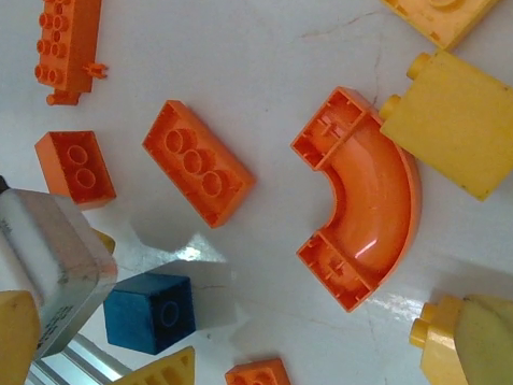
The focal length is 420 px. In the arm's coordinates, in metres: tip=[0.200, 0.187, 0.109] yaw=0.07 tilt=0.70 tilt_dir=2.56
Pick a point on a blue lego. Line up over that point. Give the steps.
Blue lego: at (148, 308)
Where the gripper would land: (369, 235)
Offset right in the image ≈ -0.105 m
Offset up in the image ≈ -0.048 m
Image right, in the arm's axes = (cos(yaw), sin(yaw)) = (cos(0.07), sin(0.07)) = (0.998, 0.070)
Image up, in the arm's axes = (-sin(yaw), cos(yaw)) = (-0.070, 0.998)
Move = offset right × image right + offset up × image up = -0.105 × (0.998, 0.070) + (-0.048) × (-0.070, 0.998) = (-0.101, -0.055) m
Target = tip + move = (0.200, 0.187) + (-0.101, -0.055) = (0.099, 0.132) m
Length of the move = √((-0.101)² + (-0.055)²) = 0.115 m
Lined up before the move (within 0.02 m)? 0.115 ≥ 0.02, so no
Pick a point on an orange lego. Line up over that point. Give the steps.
Orange lego: at (215, 183)
Where the gripper would land: (369, 235)
Offset right in the image ≈ -0.078 m
Offset up in the image ≈ 0.016 m
Image right, in the arm's axes = (cos(yaw), sin(yaw)) = (cos(0.07), sin(0.07)) = (0.998, 0.070)
Image up, in the arm's axes = (-sin(yaw), cos(yaw)) = (-0.070, 0.998)
Move = offset right × image right + offset up × image up = -0.078 × (0.998, 0.070) + 0.016 × (-0.070, 0.998) = (-0.079, 0.011) m
Target = tip + move = (0.200, 0.187) + (-0.079, 0.011) = (0.121, 0.198) m
Length of the move = √((-0.079)² + 0.011²) = 0.080 m
Lined up before the move (within 0.02 m)? 0.080 ≥ 0.02, so no
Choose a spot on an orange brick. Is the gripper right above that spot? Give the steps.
Orange brick: at (72, 162)
Where the gripper would land: (369, 235)
Offset right in the image ≈ -0.177 m
Offset up in the image ≈ 0.021 m
Image right, in the arm's axes = (cos(yaw), sin(yaw)) = (cos(0.07), sin(0.07)) = (0.998, 0.070)
Image up, in the arm's axes = (-sin(yaw), cos(yaw)) = (-0.070, 0.998)
Move = offset right × image right + offset up × image up = -0.177 × (0.998, 0.070) + 0.021 × (-0.070, 0.998) = (-0.178, 0.009) m
Target = tip + move = (0.200, 0.187) + (-0.178, 0.009) = (0.022, 0.196) m
Length of the move = √((-0.178)² + 0.009²) = 0.178 m
Lined up (within 0.02 m)? 0.178 ≥ 0.02, so no
